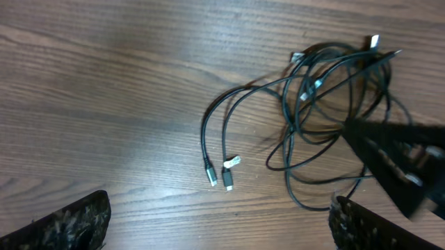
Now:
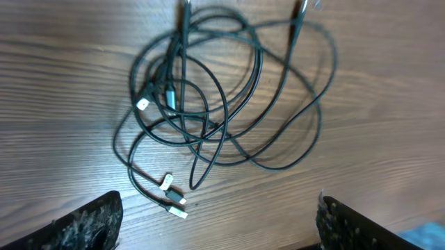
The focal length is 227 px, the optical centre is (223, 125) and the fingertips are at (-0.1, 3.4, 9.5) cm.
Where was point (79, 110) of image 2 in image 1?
[159, 113]
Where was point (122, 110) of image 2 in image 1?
[193, 118]
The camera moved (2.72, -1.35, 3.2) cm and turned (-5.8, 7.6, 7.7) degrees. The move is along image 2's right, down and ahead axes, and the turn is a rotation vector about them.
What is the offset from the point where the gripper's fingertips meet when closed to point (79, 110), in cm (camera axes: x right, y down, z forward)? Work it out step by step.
Same point in image 1: (159, 113)
Lens distortion: small
Corrected for the turn = (159, 113) rotated by (5.8, -7.6, -7.7) degrees = (122, 100)
Shift in x = 122 - 79 = 43 px
Pixels from centre = 122 - 223 = -101 px
Depth = (focal length × move right - pixels from centre × move ahead) / shift = (227 × 2.72 - (-101) × 3.2) / 43 = (617.44 - (-323.2)) / 43 = 940.64 / 43 = 21.9 cm
Right of the camera = (x - centre x) × depth / focal length = (79 - 223) × 21.9 / 227 = -13.9 cm
Down from the camera = (y - centre y) × depth / focal length = (110 - 125) × 21.9 / 227 = -1.4 cm
Offset = (right, down, depth) - fingertips = (-13.9, -1.4, 21.9) - (-0.1, 3.4, 9.5) = (-13.8, -4.8, 12.4) cm
Would the fingertips close on that exact spot? no
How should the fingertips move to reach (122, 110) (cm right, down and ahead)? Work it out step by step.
Same point in image 1: (193, 118)
Lens distortion: small
Corrected for the turn = (193, 118) rotated by (5.8, -7.6, -7.7) degrees = (159, 101)
Shift in x = 159 - 122 = 37 px
Pixels from centre = 159 - 223 = -64 px
Depth = (focal length × move right - pixels from centre × move ahead) / shift = (227 × 2.72 - (-64) × 3.2) / 37 = (617.44 - (-204.8)) / 37 = 822.24 / 37 = 22.2 cm
Right of the camera = (x - centre x) × depth / focal length = (122 - 223) × 22.2 / 227 = -9.9 cm
Down from the camera = (y - centre y) × depth / focal length = (110 - 125) × 22.2 / 227 = -1.5 cm
Offset = (right, down, depth) - fingertips = (-9.9, -1.5, 22.2) - (-0.1, 3.4, 9.5) = (-9.8, -4.9, 12.7) cm
Would the fingertips close on that exact spot? no
